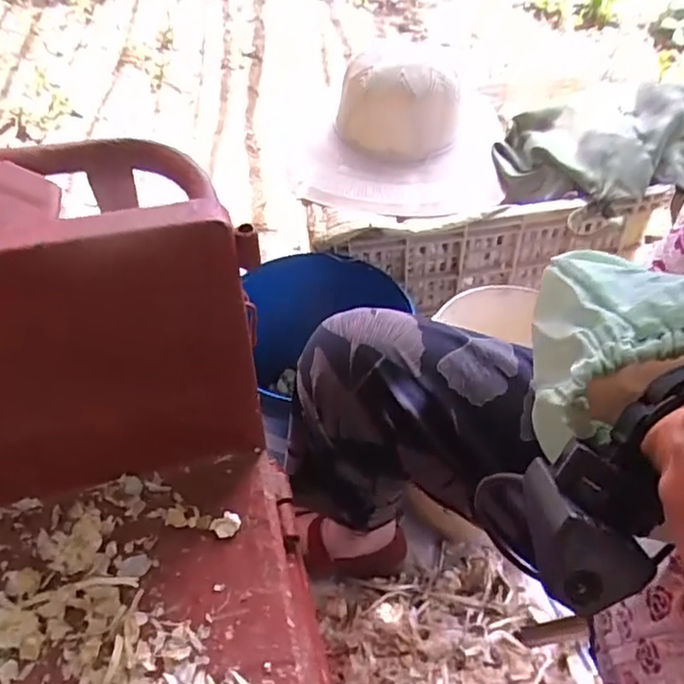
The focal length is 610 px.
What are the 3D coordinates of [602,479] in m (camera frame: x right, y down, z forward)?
(0.091, 0.048, 0.214)

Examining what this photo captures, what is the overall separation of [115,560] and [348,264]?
50.4cm

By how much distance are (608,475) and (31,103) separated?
1.794 meters

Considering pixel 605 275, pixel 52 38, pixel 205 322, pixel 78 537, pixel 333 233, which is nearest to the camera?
pixel 605 275

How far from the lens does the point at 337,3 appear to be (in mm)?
1552

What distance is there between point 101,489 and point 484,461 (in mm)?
303

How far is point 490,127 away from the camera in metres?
1.012

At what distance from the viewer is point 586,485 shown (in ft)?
0.701

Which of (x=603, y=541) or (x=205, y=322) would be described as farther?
(x=205, y=322)

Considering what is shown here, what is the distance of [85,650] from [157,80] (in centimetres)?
155.7

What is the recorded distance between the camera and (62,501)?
1.592 ft

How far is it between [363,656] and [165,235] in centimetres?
60.6

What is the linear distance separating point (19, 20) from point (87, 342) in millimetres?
2133

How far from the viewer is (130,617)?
43.2cm

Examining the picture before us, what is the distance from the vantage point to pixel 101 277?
34.2cm

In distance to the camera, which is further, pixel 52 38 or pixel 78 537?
pixel 52 38

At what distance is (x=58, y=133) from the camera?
5.288 ft

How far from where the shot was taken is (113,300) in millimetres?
356

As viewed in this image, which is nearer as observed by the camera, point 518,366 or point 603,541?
point 603,541

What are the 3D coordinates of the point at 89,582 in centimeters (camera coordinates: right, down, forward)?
(-18.4, 17.5, 44.7)

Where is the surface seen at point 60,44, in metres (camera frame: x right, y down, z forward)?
(-0.838, -0.886, 1.834)

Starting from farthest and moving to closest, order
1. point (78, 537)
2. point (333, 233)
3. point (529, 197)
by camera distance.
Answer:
1. point (529, 197)
2. point (333, 233)
3. point (78, 537)

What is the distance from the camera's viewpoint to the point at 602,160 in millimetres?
843
